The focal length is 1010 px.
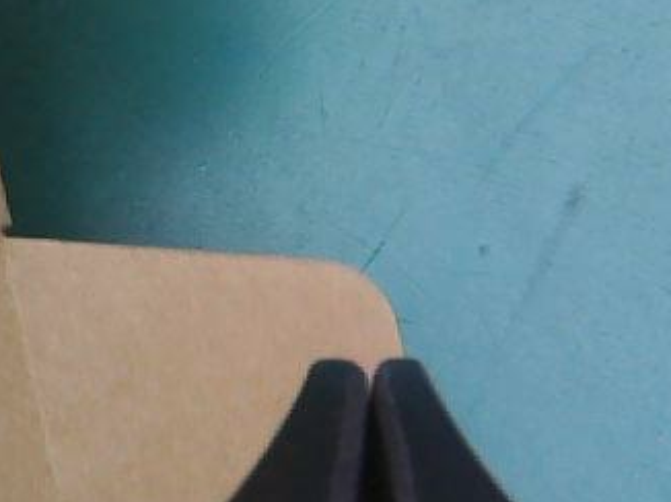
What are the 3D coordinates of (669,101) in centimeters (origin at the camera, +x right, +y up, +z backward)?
(12.1, 5.4, -36.2)

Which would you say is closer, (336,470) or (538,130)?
(336,470)

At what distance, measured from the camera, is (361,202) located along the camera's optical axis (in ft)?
1.166

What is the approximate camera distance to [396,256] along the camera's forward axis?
353 millimetres

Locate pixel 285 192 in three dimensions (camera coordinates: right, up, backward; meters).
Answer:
(-0.018, 0.021, -0.355)

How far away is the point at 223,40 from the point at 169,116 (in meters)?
0.034

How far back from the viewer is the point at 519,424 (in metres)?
0.347

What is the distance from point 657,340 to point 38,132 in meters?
0.226

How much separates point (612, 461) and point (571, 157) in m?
0.104

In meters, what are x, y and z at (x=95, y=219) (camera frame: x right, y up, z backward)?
(-0.083, 0.011, -0.353)

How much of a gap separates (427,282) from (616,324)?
6.7 centimetres

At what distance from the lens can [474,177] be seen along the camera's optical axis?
35.7 centimetres

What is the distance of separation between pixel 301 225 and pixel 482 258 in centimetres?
6.4

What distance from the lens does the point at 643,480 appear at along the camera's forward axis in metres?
0.346

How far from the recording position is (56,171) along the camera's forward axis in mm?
354

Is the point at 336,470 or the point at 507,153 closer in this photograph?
the point at 336,470

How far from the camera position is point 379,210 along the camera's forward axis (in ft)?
1.165

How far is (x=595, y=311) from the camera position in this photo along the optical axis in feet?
1.156

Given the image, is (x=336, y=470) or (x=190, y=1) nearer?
(x=336, y=470)

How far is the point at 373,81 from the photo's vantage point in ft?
1.183

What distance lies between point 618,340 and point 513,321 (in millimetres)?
36
